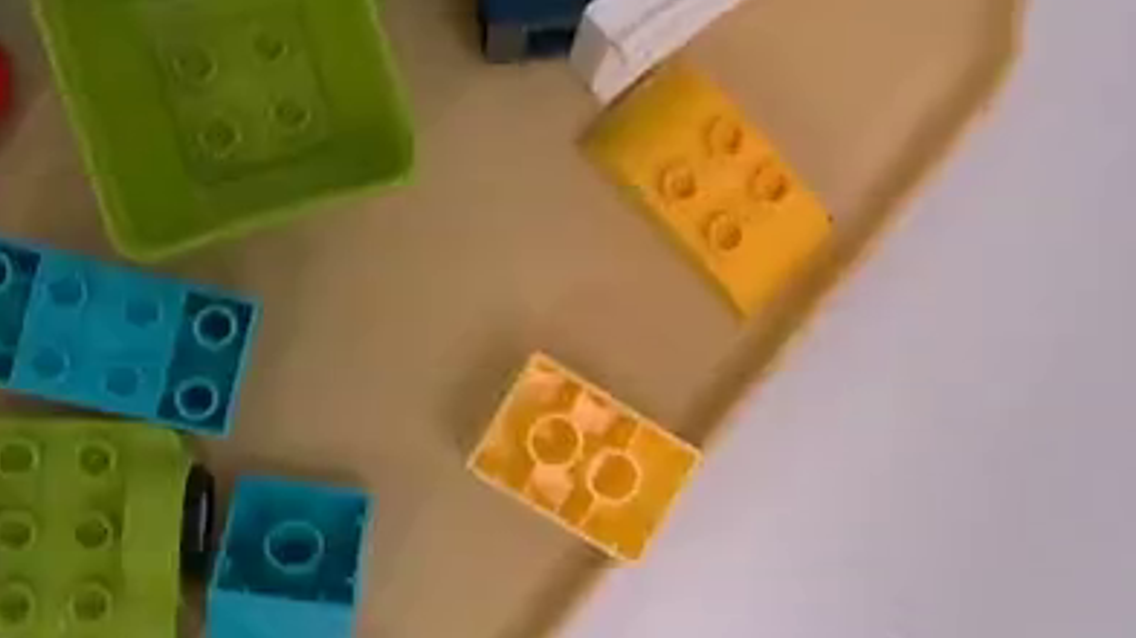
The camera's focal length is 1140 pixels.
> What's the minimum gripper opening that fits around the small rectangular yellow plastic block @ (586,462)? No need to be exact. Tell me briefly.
Close to 3 cm.
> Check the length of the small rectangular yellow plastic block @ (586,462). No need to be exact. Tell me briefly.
It comes to about 5 cm.
